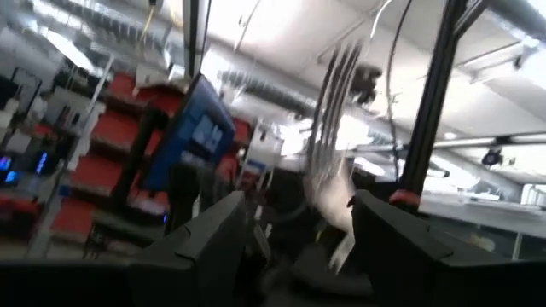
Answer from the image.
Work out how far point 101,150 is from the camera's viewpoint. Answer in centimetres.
193.9 centimetres
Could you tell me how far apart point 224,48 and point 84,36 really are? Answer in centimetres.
192.4 centimetres
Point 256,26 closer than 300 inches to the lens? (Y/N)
Y
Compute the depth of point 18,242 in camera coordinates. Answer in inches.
94.9 inches
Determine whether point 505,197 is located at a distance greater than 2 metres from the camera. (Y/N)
Y
